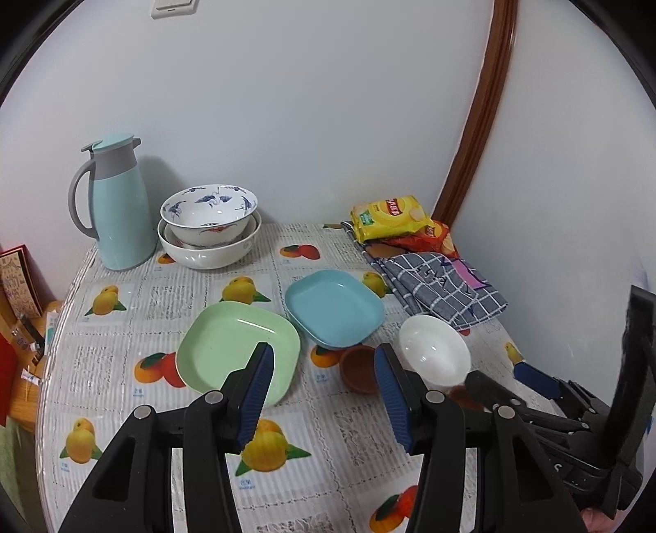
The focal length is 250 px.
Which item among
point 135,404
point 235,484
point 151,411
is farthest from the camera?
point 135,404

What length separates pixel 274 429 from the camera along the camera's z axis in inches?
9.95

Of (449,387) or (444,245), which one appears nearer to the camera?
(449,387)

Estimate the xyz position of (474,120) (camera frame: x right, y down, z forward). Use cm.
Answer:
(43.8, -48.1, 51.8)

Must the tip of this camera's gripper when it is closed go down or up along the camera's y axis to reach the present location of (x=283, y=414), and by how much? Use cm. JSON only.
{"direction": "down", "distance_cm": 11.7}

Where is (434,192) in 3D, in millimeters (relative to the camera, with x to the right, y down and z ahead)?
(349, -293, 700)

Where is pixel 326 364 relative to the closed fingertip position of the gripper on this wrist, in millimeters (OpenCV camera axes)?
(4, 72, 202)

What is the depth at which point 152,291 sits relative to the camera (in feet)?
1.142

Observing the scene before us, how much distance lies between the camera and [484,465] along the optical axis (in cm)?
5.2

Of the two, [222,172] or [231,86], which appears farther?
[222,172]

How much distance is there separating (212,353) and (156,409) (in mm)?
108

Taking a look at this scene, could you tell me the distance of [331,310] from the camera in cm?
40.0

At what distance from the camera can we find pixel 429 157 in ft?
1.992

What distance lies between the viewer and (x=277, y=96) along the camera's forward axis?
394 mm

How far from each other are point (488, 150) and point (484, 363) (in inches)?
23.33

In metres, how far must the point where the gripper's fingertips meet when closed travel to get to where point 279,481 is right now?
0.195

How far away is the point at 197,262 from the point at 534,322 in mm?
774

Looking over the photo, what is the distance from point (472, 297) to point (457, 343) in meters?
0.182

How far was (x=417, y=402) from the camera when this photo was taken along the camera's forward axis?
2.92 inches

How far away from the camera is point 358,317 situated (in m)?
0.400

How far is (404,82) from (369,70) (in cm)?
9.8

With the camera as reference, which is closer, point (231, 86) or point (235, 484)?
point (235, 484)

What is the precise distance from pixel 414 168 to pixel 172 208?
23.97 inches

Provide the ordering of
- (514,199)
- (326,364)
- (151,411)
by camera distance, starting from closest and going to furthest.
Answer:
(151,411)
(326,364)
(514,199)

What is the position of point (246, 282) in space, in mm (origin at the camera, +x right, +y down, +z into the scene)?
(-127, -6, 402)

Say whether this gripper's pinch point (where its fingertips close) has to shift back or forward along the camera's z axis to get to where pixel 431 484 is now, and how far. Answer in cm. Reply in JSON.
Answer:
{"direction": "back", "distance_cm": 8.9}

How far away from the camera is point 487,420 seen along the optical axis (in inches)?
2.52
